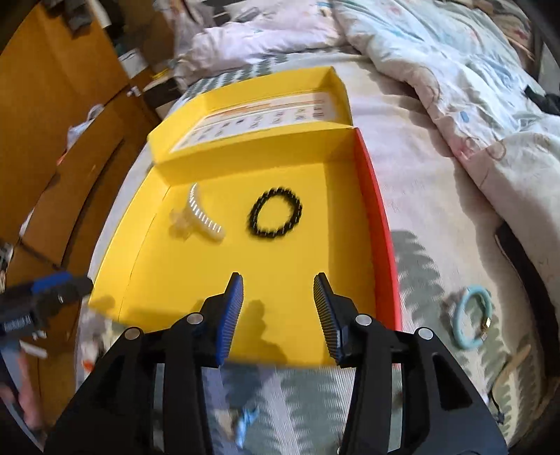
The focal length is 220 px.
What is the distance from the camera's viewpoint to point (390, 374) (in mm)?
47

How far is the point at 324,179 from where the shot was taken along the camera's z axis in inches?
10.62

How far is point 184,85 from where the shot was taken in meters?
0.768

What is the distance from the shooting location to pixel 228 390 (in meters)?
0.164

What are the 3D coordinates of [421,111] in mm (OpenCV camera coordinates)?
(273, -215, 300)

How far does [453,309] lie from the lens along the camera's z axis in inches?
5.75

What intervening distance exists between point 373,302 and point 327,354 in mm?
60

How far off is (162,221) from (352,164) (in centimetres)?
29.7

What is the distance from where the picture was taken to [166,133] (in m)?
0.346

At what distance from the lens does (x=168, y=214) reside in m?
0.315

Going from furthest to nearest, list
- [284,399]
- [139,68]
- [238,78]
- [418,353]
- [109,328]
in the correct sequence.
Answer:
1. [139,68]
2. [238,78]
3. [109,328]
4. [284,399]
5. [418,353]

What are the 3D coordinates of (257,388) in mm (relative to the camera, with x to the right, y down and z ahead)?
(-17, 151, 158)

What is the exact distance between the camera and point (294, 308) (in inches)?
7.25

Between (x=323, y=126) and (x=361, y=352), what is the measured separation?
0.859ft

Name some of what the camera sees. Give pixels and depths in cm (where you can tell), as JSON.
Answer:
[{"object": "yellow box", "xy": [196, 280], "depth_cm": 22.9}, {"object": "light blue bangle", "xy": [471, 322]}, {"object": "black bead bracelet", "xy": [277, 217]}, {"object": "blue clip", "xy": [247, 420]}, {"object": "crumpled quilt", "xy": [455, 70]}]

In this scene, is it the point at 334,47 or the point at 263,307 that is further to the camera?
the point at 334,47

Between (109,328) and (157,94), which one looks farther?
(157,94)

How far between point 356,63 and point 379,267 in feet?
2.086
